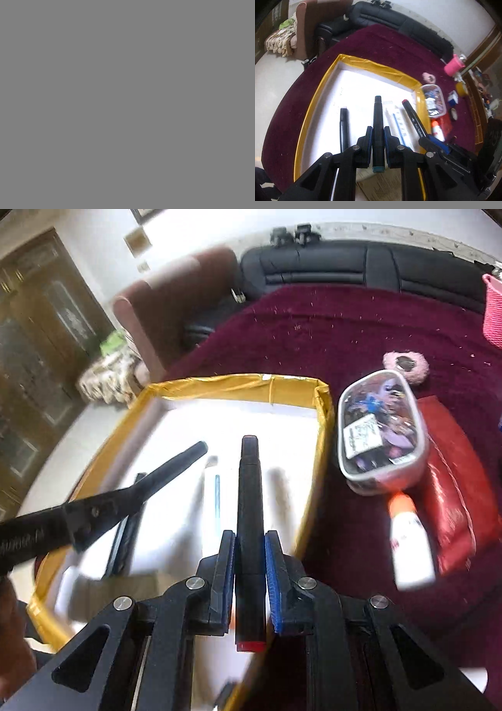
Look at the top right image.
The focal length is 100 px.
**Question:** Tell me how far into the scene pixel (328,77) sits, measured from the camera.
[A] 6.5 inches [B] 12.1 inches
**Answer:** [A]

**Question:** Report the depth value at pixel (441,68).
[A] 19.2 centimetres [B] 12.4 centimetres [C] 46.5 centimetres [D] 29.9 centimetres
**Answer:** [C]

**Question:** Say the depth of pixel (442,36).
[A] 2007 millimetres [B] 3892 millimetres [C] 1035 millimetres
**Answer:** [C]

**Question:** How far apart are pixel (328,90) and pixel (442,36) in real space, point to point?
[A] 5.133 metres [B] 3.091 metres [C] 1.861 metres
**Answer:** [C]

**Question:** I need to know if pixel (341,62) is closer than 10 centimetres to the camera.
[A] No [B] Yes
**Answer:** [A]

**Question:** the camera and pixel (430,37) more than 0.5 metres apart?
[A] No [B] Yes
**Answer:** [B]

